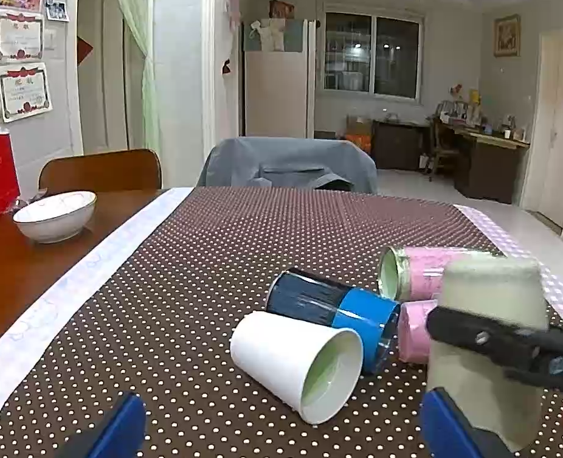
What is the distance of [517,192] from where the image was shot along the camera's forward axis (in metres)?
3.689

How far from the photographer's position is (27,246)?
0.575 metres

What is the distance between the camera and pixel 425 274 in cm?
37.6

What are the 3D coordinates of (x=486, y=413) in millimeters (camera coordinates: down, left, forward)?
(93, -110, 159)

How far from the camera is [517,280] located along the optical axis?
16.5cm

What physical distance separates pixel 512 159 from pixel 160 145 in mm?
3585

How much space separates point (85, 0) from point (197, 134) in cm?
127.9

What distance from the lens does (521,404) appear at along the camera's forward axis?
154 mm

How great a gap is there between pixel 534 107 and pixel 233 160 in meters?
3.842

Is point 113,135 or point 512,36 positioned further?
point 512,36

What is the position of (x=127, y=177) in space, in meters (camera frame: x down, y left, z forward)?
(-0.161, 0.438, 1.013)

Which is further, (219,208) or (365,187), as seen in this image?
(365,187)

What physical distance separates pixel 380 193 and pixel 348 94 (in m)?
1.985

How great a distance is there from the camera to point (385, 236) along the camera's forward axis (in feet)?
2.000

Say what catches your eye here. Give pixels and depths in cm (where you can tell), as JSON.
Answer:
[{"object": "white paper cup", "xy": [297, 364], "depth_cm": 23.5}, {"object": "dark blue cup", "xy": [333, 309], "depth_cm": 30.0}, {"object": "white bowl", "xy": [55, 215]}]

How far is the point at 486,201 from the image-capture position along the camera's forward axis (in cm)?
375.7

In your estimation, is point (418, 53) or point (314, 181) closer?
point (314, 181)

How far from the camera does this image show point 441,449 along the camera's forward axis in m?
0.087
